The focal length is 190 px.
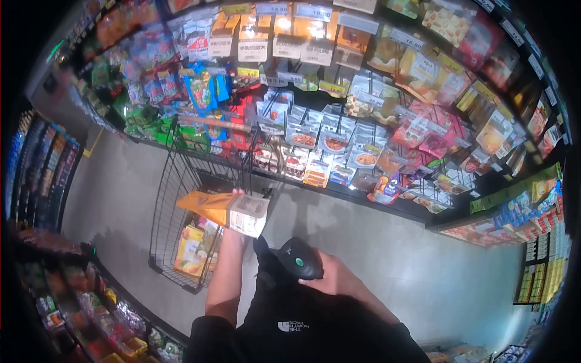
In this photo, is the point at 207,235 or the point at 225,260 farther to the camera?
the point at 207,235

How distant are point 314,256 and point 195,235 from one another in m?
0.747

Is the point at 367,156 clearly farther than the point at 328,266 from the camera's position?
Yes

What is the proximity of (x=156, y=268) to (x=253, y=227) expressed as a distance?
0.656 m

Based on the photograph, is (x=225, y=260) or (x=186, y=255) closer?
(x=225, y=260)

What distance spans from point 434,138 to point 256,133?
31.63 inches

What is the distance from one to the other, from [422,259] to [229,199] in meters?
1.555

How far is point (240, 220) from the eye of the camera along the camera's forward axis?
16.69 inches

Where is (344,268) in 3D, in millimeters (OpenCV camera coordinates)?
(107, 153, 345)

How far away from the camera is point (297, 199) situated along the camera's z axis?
144.5cm

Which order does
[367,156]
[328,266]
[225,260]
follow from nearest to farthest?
[328,266], [225,260], [367,156]

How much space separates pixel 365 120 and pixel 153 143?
1890 millimetres

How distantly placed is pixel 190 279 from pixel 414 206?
5.365 ft

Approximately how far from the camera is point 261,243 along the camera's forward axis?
1332 mm

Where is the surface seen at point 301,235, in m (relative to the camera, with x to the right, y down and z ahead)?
(0.078, 0.313, 1.351)

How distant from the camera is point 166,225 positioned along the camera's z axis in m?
0.791

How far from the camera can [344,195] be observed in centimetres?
139.5

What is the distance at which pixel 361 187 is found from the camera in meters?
1.278

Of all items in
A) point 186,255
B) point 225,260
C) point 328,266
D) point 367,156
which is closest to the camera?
point 328,266

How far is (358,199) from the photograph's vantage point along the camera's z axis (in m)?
1.393

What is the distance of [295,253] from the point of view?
0.346 m

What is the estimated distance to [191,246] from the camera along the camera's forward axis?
2.677 feet

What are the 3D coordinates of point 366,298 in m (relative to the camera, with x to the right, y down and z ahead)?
(0.163, 0.228, 0.333)
